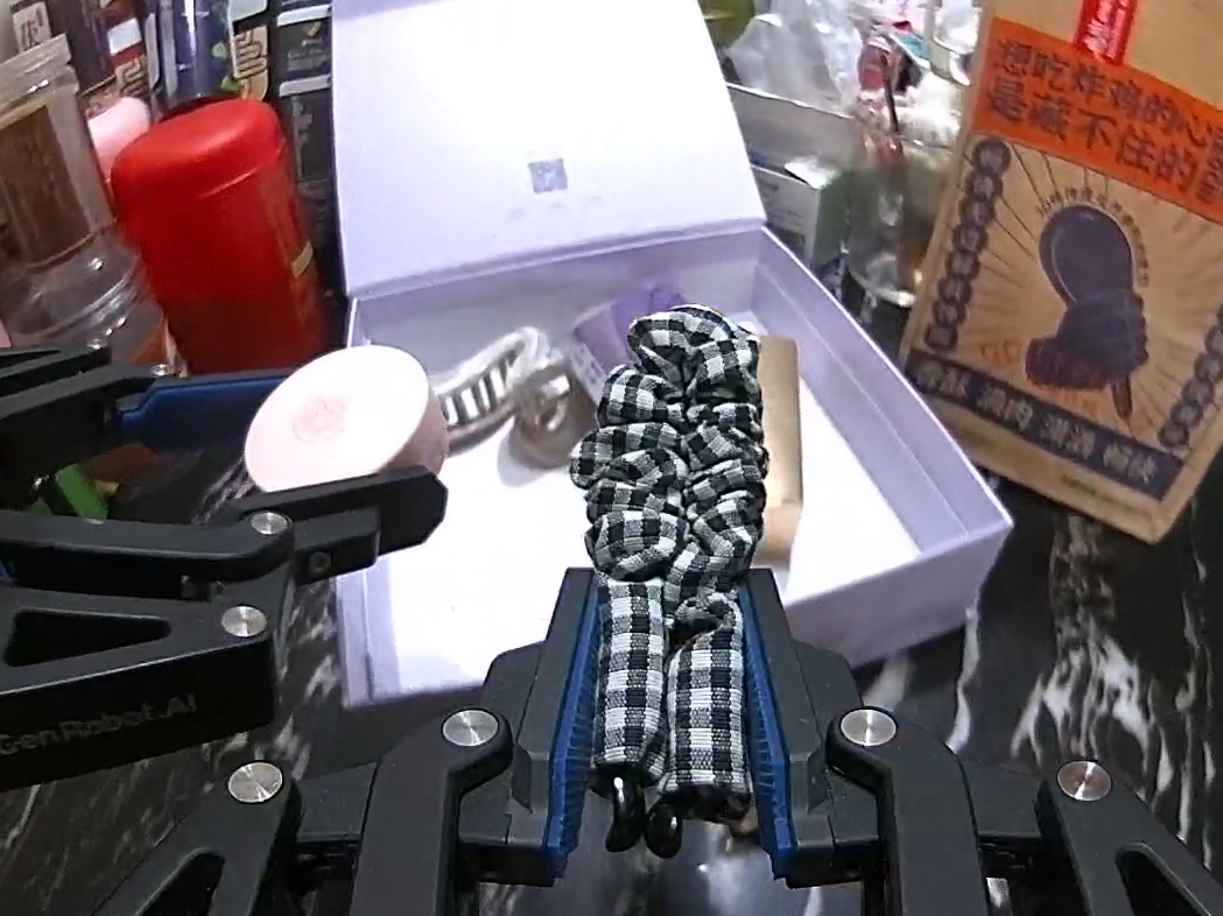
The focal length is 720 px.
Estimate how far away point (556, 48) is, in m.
0.373
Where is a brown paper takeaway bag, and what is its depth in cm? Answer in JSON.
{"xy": [1152, 148], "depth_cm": 20.2}
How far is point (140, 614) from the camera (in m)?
0.079
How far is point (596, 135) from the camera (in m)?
0.367
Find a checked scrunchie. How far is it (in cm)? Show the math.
Position in the image: (673, 464)
Endpoints: (589, 551), (750, 559)
Size in the image = √((750 − 589)² + (559 − 551)²) = 161 px
Physical size ≈ 2.7 cm
Depth = focal length × physical size / size in the image = 720 × 2.7 / 161 = 12.1 cm
